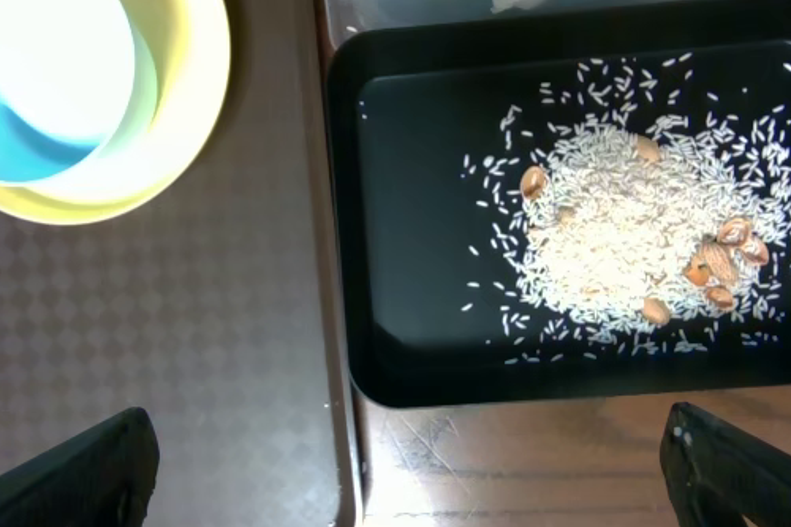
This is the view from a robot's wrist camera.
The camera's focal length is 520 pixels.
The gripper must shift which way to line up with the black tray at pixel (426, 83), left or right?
right
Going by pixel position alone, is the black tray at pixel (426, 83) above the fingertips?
yes
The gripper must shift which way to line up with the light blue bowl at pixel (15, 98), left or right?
left
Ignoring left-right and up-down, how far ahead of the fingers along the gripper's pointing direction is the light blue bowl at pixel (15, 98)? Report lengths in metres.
around 0.24 metres
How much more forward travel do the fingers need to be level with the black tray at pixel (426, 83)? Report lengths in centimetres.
around 23 centimetres
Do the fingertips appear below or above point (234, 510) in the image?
above
